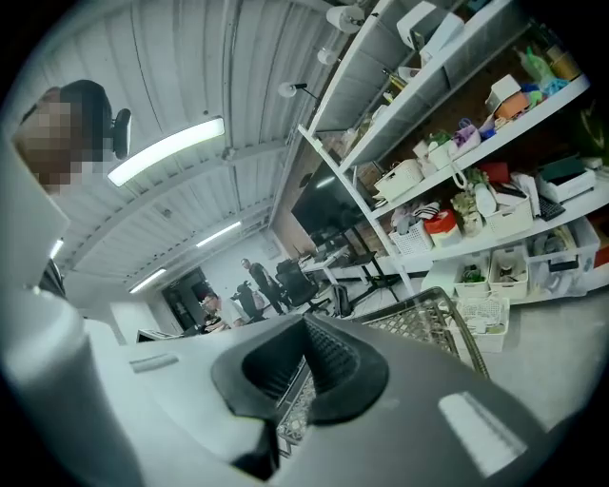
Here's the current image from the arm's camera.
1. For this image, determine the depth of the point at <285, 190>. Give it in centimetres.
roughly 312.8 centimetres
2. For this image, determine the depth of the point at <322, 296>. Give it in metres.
roughly 2.923 metres
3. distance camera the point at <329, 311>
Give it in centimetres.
roughly 220.4 centimetres
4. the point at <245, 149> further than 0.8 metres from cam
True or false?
true
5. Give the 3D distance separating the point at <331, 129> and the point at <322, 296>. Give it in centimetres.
roughly 281.4 centimetres
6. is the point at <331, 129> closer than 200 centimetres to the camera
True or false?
true
